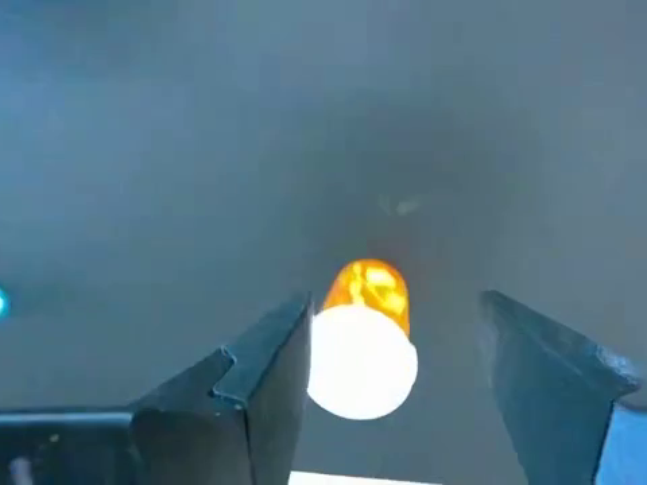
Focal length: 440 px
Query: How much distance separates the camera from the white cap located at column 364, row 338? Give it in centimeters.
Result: 16.6 centimeters.
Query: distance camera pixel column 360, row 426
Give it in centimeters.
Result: 26.8 centimeters.
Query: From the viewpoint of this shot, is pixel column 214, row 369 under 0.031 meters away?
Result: No.
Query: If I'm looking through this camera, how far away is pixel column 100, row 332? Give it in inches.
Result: 11.0 inches.
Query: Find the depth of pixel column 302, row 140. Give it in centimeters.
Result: 21.2 centimeters.
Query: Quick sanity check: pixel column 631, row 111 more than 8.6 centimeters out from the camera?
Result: Yes.
